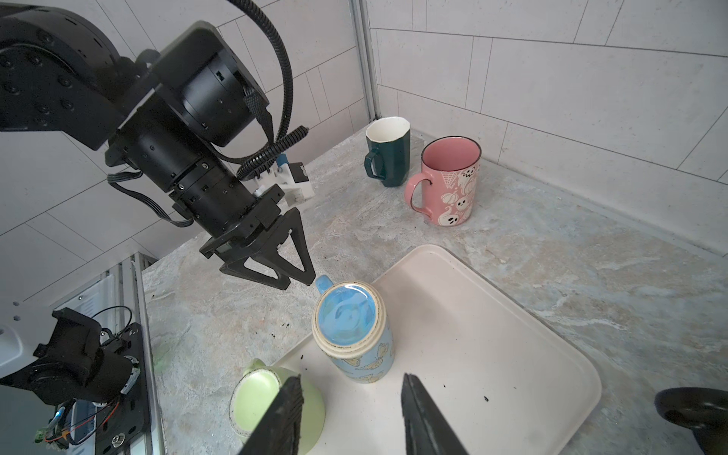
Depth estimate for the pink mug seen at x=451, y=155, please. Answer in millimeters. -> 433 millimeters
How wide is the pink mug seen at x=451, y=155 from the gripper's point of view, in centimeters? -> 9.5 centimeters
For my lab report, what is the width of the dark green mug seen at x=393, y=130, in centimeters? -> 8.0 centimeters
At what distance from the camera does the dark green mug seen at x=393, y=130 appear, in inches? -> 20.6 inches
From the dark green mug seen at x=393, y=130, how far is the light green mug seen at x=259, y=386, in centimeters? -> 47.6 centimeters
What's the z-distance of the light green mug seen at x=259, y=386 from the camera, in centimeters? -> 26.1 centimeters
